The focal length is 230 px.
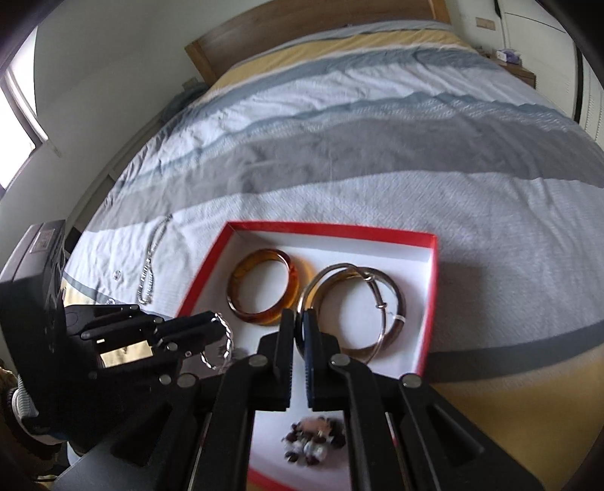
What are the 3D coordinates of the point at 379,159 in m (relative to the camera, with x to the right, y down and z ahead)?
(0.099, -0.116, 0.254)

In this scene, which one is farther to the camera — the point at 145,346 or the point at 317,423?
the point at 145,346

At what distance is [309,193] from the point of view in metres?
0.264

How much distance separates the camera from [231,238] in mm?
246

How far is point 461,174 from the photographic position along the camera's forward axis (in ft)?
0.641

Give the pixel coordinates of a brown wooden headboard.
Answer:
(302, 27)

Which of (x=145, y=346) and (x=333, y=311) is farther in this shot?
(x=145, y=346)

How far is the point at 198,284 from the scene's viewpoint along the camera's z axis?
21.6cm

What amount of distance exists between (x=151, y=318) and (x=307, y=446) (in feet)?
0.490

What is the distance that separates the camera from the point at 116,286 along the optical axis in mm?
344

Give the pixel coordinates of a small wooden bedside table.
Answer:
[522, 74]

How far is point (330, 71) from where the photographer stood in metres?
0.582

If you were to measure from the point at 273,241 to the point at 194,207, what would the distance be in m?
0.198

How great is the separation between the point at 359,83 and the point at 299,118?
21.5 centimetres

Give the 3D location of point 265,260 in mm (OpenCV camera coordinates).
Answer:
(-34, 7, 237)

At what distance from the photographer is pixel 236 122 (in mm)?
534

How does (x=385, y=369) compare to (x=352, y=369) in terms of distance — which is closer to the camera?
(x=352, y=369)

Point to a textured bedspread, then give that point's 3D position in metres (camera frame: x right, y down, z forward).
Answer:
(339,125), at (0.068, -0.213, 0.337)

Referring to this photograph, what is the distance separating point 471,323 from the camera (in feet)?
0.431

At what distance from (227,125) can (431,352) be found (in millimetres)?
663
